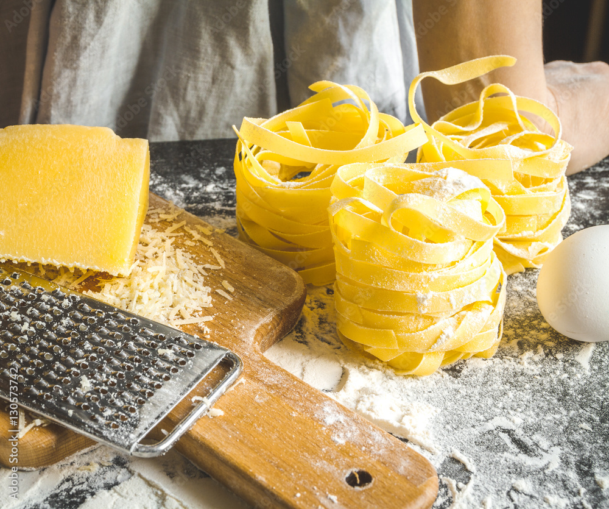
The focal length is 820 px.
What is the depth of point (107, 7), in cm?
48.3
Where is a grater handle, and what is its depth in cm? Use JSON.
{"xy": [193, 414], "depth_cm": 27.9}
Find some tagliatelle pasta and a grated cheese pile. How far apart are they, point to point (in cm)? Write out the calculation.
Tagliatelle pasta: pixel (514, 145), depth ≈ 38.5 cm
Grated cheese pile: pixel (156, 275), depth ≈ 35.1 cm
Offset in the image plane ≈ 17.4 cm
Depth offset = 38.5 − 35.1 = 3.4 cm
Total distance = √(offset in the image plane² + depth offset²) = √(17.4² + 3.4²) = 17.7 cm
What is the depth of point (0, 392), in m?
0.283
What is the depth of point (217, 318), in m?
0.333
